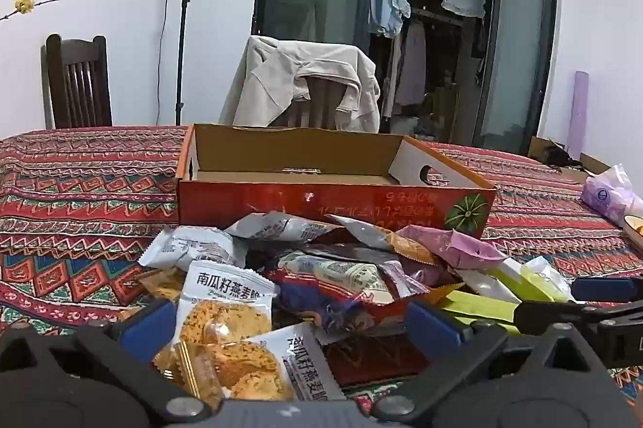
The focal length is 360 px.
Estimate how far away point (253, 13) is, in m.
1.819
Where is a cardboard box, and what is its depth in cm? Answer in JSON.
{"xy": [352, 186], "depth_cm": 30.9}
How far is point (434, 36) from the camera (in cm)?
335.4
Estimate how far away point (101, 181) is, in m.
0.445
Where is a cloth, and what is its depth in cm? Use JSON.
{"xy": [390, 5], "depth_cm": 235.2}
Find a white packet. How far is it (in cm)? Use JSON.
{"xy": [175, 247], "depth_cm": 24.9}
